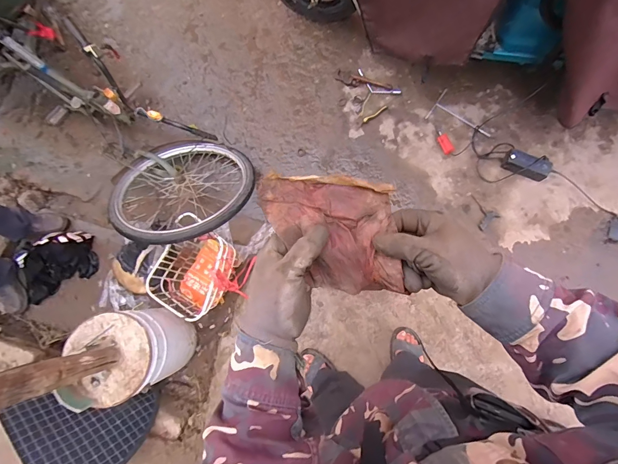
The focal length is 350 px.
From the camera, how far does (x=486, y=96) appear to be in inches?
61.36

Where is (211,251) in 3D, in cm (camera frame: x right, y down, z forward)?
(-40.5, 8.2, 150.7)

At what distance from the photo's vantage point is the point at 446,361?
1265mm

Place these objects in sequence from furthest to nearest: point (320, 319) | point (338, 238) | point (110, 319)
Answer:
point (320, 319)
point (110, 319)
point (338, 238)

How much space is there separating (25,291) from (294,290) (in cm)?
174.8

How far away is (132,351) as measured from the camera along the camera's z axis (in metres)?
1.14

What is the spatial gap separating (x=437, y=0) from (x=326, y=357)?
4.251 feet

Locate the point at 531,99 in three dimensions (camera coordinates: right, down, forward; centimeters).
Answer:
(101.0, -59.7, 148.8)

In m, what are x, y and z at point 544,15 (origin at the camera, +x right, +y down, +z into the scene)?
(0.738, -0.677, 1.025)

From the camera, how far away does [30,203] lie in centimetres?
170.2

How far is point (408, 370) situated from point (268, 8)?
1765mm

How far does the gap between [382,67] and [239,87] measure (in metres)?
0.70

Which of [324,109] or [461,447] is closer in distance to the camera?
[461,447]

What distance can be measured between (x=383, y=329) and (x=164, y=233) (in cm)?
88.7

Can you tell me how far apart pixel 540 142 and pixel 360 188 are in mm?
1530

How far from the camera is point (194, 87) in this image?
5.621 feet

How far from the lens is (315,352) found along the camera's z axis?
1.32 metres

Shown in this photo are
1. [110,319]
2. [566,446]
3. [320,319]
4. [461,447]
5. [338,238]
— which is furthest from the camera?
[320,319]

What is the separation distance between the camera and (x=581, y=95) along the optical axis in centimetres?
113.2

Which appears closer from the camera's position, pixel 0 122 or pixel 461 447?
pixel 461 447

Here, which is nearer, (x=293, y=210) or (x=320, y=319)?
(x=293, y=210)

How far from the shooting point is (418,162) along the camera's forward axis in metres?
1.55

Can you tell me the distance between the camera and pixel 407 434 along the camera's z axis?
0.41 metres
